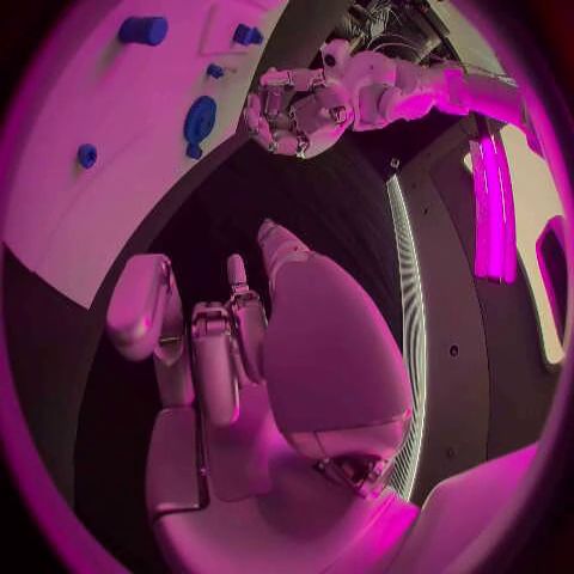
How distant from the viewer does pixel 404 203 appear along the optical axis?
2022 mm

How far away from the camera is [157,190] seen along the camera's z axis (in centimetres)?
17.2

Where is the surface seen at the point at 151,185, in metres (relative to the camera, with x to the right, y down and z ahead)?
(-0.176, -0.108, 0.155)

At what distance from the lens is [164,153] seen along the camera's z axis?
14.6 cm

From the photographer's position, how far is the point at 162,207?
0.220m

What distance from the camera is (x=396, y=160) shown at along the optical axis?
214.2 centimetres

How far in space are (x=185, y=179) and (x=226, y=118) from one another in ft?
0.402

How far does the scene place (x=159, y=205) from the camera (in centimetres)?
21.1

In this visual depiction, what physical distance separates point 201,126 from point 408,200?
2.928 meters

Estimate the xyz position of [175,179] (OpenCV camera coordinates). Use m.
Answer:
(-0.172, -0.137, 0.201)

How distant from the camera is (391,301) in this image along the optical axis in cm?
163.0

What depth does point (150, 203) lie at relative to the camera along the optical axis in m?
0.171

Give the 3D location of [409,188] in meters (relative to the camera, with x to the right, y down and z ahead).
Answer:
(2.084, -1.296, 1.955)

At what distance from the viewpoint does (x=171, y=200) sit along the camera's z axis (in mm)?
238
